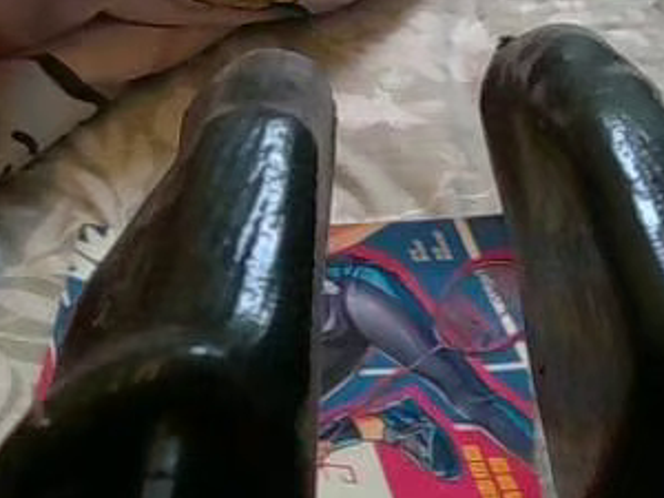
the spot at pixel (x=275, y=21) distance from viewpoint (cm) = 53.3
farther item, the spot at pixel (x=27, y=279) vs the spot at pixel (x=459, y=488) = spot at pixel (x=27, y=279)
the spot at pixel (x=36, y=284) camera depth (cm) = 42.7
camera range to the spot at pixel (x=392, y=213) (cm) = 43.5
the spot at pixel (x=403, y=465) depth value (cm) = 34.8
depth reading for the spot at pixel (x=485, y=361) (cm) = 36.9
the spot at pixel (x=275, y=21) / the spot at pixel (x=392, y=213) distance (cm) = 16.7
